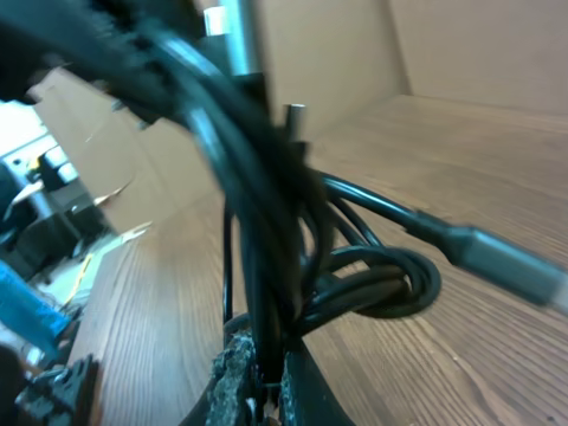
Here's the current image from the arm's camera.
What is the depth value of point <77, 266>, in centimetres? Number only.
302.2
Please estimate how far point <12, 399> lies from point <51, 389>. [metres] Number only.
0.117
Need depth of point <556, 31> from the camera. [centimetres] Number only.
51.1
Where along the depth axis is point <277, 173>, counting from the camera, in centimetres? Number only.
7.8
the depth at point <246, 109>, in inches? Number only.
3.1
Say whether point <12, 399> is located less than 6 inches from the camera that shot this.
No
